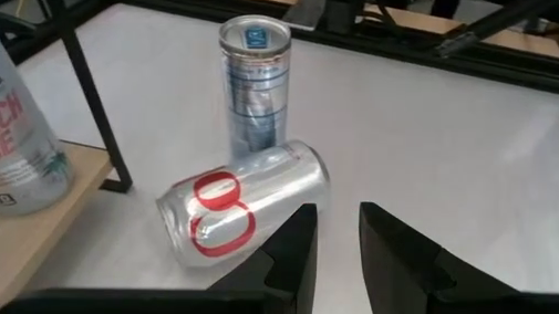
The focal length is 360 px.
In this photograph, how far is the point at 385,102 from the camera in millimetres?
436

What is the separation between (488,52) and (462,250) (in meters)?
0.352

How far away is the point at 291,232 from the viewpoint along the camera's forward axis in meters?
0.082

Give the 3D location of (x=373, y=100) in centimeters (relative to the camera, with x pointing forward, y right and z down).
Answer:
(43.9, 11.7, -7.1)

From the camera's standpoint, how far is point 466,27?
45.6 cm

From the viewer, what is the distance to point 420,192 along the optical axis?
0.340m

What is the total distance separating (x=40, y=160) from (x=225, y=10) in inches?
15.80

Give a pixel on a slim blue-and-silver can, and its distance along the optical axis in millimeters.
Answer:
(256,80), 268 millimeters

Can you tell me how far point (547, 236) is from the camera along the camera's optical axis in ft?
1.016

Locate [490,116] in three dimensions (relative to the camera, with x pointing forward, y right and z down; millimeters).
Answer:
(425, 262, -50)

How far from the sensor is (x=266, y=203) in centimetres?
25.0

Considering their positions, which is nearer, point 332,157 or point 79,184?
point 79,184

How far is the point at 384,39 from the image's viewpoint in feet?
1.688

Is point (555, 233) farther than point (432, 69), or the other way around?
point (432, 69)

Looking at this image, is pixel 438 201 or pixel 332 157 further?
pixel 332 157

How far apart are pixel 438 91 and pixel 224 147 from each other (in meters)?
0.290

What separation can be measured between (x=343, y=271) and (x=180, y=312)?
26.6 cm

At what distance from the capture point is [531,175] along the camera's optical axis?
0.360m
